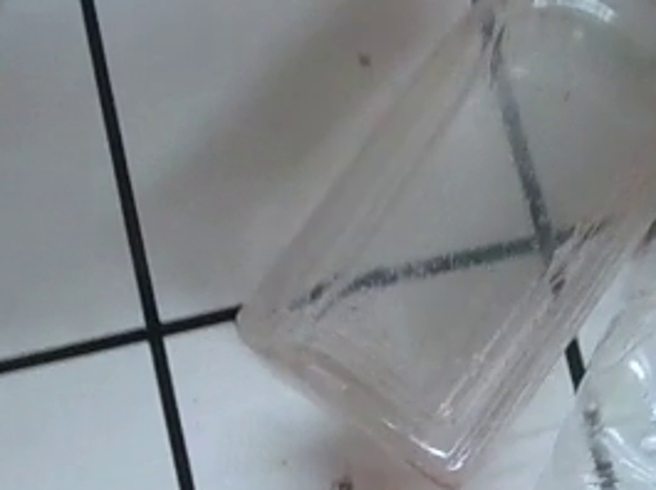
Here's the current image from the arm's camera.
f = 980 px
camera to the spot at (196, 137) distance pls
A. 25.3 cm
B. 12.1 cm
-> A
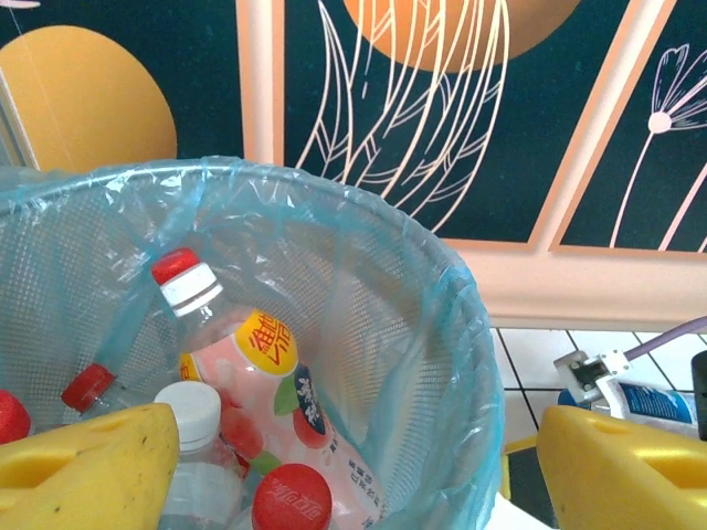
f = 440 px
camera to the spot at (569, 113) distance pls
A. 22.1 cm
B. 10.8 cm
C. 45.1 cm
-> C
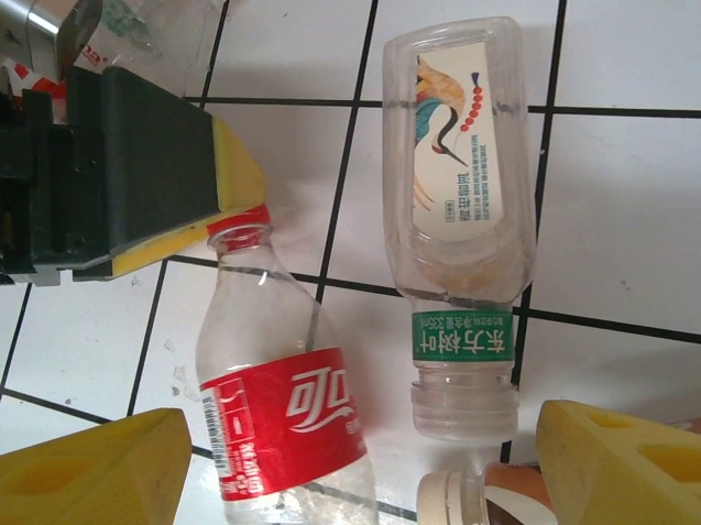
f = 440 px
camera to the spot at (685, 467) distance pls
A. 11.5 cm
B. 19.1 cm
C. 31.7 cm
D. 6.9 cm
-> D
